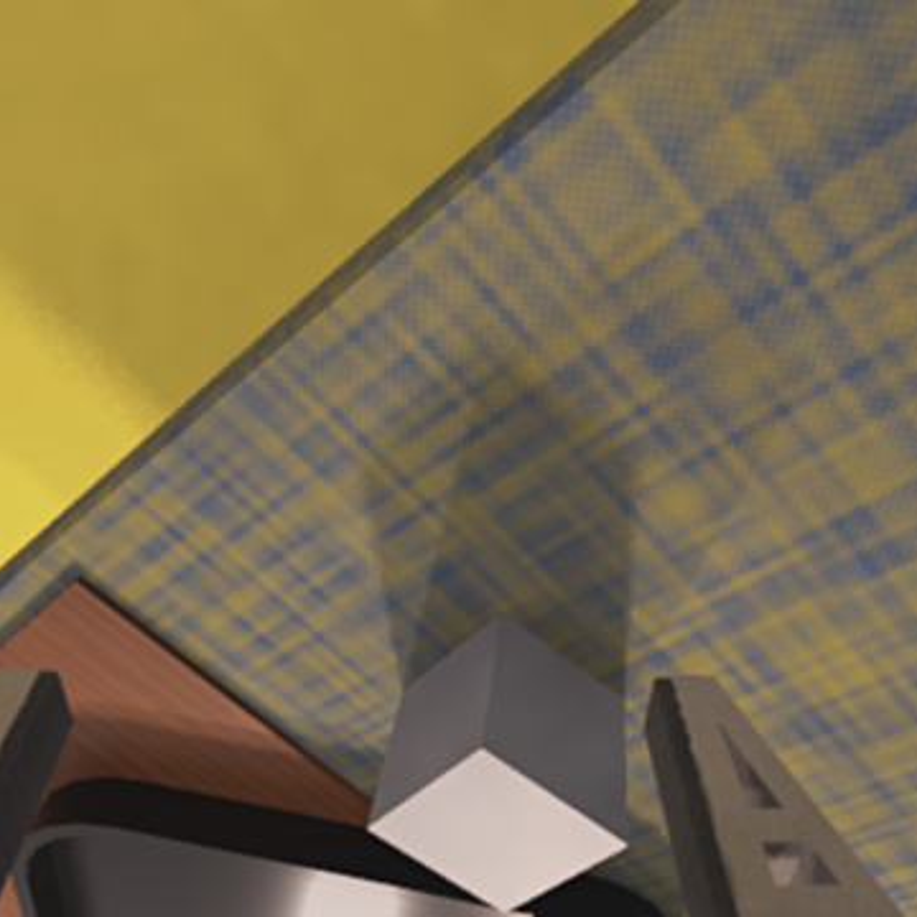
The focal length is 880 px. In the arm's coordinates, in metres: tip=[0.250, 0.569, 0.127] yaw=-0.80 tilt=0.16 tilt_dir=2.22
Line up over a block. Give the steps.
Block: at (505, 767)
Spot straight below the gripper: (464, 354)
Offset right in the picture ≈ 0.016 m
Offset up in the picture ≈ -0.071 m
Picture right, in the arm's axes = (cos(yaw), sin(yaw)) = (cos(-0.80), sin(-0.80)) = (0.697, -0.717)
Picture up, in the arm's axes = (-sin(yaw), cos(yaw)) = (0.717, 0.697)
Move = offset right × picture right + offset up × picture up = 0.016 × (0.697, -0.717) + (-0.071) × (0.717, 0.697) = (-0.040, -0.061) m
Target = tip + move = (0.250, 0.569) + (-0.040, -0.061) = (0.210, 0.508) m
Length of the move = √((-0.040)² + (-0.061)²) = 0.073 m
Lined up already (within 0.02 m)? 0.073 ≥ 0.02, so no
